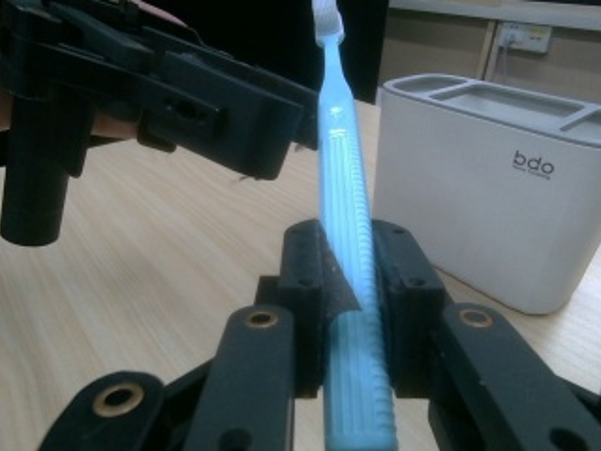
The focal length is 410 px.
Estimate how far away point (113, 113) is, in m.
0.123
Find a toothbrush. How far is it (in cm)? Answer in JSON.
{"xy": [357, 397], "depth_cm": 6.9}
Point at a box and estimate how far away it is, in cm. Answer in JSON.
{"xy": [509, 162], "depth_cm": 21.6}
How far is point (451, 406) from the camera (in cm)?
6.7
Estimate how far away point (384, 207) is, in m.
0.304
